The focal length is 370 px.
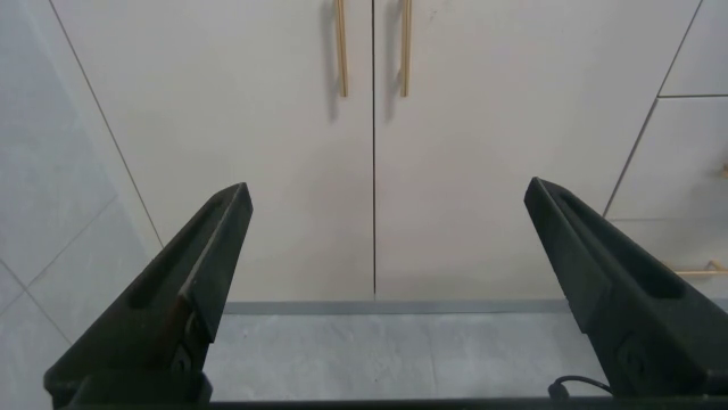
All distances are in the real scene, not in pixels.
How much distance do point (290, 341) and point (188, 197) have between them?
1.301 ft

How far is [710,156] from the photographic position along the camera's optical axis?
579 millimetres

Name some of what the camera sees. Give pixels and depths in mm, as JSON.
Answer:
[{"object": "double cupboard doors", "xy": [377, 125], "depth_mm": 550}]

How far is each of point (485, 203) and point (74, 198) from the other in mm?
636

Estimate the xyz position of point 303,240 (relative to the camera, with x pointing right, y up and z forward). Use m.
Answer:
(-0.111, -0.058, 0.684)

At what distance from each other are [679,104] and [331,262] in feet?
1.983

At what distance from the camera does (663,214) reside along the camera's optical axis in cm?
64.9

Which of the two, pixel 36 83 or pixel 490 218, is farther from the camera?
pixel 490 218

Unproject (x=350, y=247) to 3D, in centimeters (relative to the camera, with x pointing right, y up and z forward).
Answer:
(-2.4, -7.2, 69.7)

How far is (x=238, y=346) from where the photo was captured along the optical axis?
2.697 ft

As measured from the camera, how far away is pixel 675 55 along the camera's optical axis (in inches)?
19.20

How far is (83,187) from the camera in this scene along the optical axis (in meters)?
0.550

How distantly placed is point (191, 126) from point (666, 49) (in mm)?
662

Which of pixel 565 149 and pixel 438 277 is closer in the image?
pixel 565 149

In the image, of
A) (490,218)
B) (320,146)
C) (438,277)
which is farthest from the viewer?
(438,277)

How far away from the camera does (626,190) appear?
0.618 m

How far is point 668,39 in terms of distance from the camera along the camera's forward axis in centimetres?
47.6

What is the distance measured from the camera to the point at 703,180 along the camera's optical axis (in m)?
0.607
